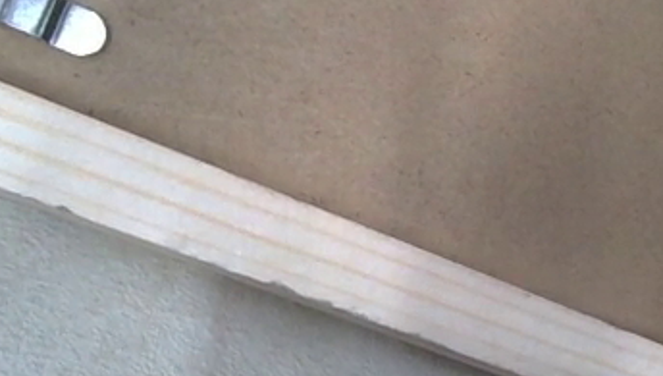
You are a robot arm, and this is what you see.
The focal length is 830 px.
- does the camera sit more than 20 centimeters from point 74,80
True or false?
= False.
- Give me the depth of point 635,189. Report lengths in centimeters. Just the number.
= 16
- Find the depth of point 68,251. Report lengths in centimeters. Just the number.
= 15
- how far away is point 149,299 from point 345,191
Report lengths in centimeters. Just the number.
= 4
